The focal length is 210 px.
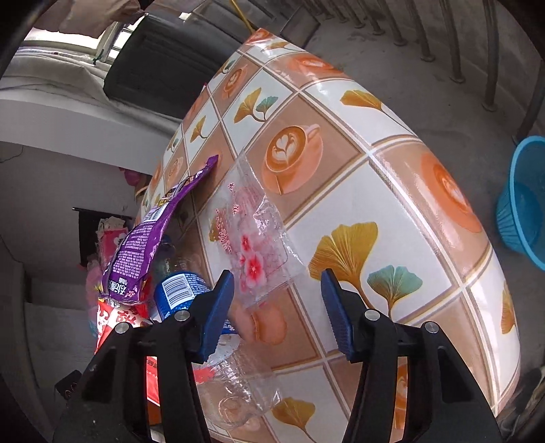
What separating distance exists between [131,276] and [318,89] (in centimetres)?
25.0

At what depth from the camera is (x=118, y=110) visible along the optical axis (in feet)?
2.273

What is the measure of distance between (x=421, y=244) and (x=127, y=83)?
3.852 ft

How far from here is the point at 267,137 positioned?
0.188 metres

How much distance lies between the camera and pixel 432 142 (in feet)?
1.437

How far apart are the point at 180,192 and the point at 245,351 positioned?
0.176 m

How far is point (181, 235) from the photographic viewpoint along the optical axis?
29.0cm

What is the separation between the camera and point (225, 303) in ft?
0.327

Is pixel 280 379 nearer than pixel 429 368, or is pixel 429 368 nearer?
pixel 429 368

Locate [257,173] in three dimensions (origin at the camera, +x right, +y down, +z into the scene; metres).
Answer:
(-0.020, -0.047, 0.191)

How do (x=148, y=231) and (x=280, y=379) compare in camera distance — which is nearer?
(x=280, y=379)

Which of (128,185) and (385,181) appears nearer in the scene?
(385,181)

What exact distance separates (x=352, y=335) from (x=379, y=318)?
0.015 metres

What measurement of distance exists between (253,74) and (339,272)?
0.268m

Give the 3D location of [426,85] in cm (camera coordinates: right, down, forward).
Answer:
(49.0, -45.9, 44.0)

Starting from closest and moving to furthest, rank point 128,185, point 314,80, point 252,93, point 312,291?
point 312,291, point 314,80, point 252,93, point 128,185

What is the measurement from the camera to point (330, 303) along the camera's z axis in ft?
0.318

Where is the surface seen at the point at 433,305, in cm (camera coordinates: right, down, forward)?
(8.4, 4.4, 8.4)

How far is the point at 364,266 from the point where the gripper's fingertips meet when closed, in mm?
53

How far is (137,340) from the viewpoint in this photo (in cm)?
6.1

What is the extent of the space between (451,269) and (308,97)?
0.574 feet

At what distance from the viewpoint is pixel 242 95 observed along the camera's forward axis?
0.236 metres

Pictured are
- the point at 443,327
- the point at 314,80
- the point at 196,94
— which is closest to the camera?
the point at 443,327

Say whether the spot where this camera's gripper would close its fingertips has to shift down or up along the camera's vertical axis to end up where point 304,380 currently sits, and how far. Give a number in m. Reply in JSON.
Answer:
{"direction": "down", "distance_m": 0.083}

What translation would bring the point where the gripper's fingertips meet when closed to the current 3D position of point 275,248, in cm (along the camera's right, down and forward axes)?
(-0.3, -1.7, 3.4)

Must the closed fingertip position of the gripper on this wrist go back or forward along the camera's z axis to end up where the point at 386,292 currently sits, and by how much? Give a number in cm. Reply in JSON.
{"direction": "back", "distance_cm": 2.6}

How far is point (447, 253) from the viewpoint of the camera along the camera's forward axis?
0.285ft
